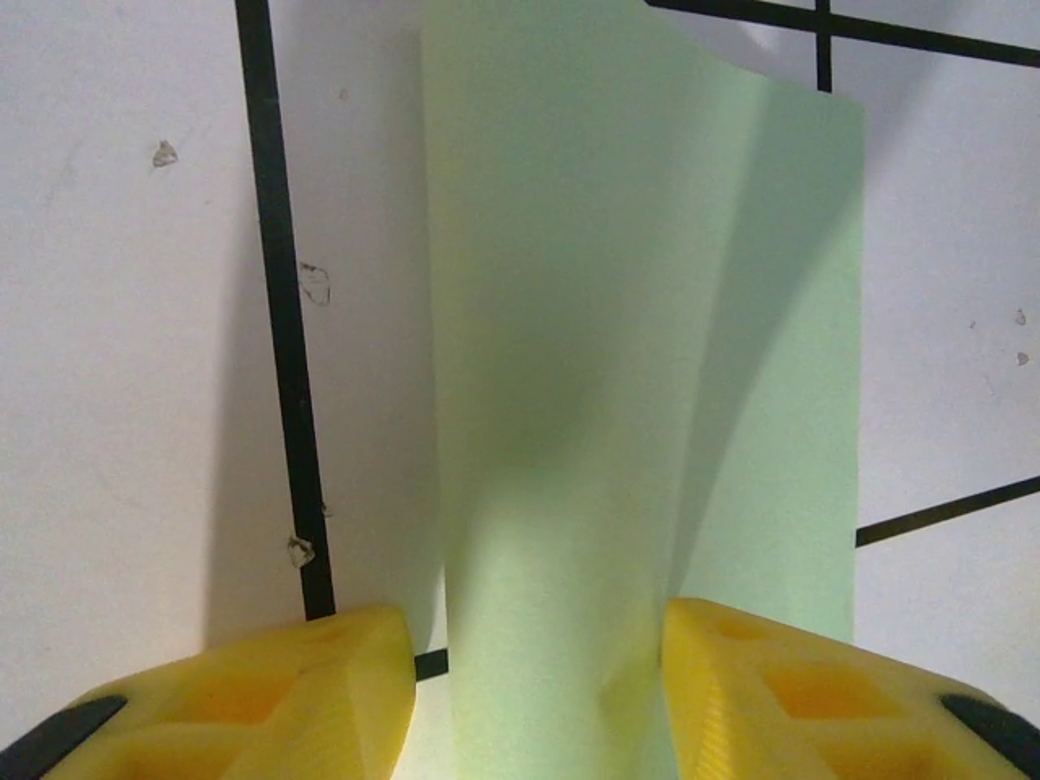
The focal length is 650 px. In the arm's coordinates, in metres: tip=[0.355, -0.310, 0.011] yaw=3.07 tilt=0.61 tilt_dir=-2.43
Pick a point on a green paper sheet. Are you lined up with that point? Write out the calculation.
Green paper sheet: at (644, 202)
Going straight down, the gripper lands at: (516, 619)
Gap right in the image: about 0.021 m
Gap up in the image: about 0.064 m
Image right, in the arm's axes = (cos(yaw), sin(yaw)) = (cos(3.07), sin(3.07)) = (-0.997, 0.072)
Image up, in the arm's axes = (-sin(yaw), cos(yaw)) = (-0.072, -0.997)
Move = gap right * image right + gap up * image up = 0.021 * (-0.997, 0.072) + 0.064 * (-0.072, -0.997) = (-0.026, -0.062) m
Target = tip + move = (0.355, -0.310) + (-0.026, -0.062) = (0.329, -0.372) m
Length of the move = sqrt((-0.026)^2 + (-0.062)^2) = 0.067 m
Lined up (within 0.02 m)? 0.067 >= 0.02, so no
